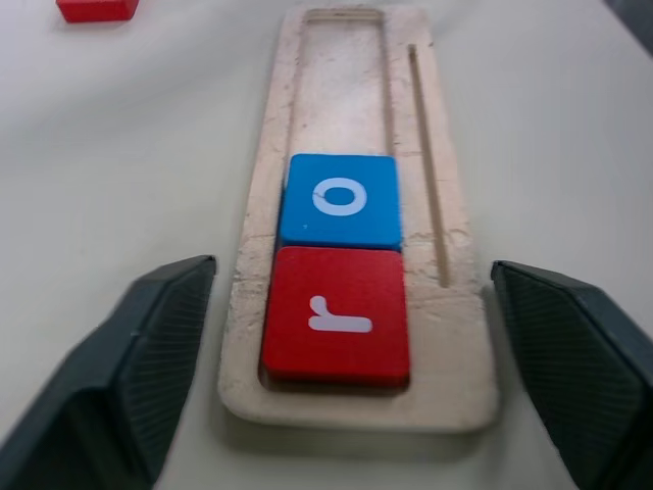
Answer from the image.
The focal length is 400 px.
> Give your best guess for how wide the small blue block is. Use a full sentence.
The real-world width of the small blue block is close to 2.9 centimeters.
